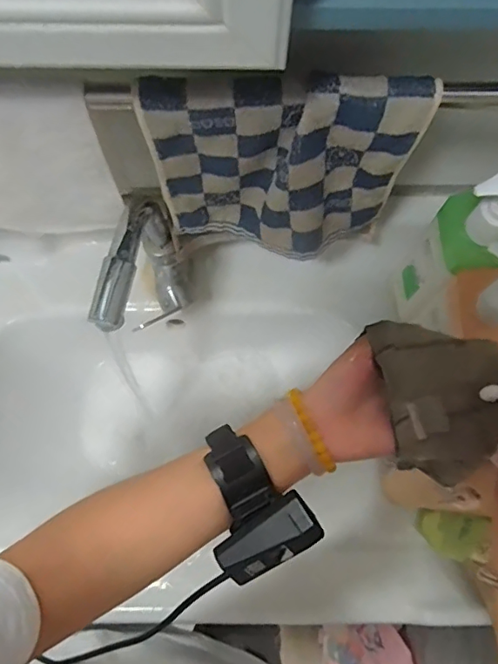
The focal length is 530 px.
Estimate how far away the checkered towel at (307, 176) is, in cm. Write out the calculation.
Edge pixels: (133, 98), (441, 98)
Real span: about 25.4 cm
Apparent span = 441 - 133 = 308 px
Distance from the camera = focal length * real span / apparent span = 530 * 25.4 / 308 = 43.7 cm
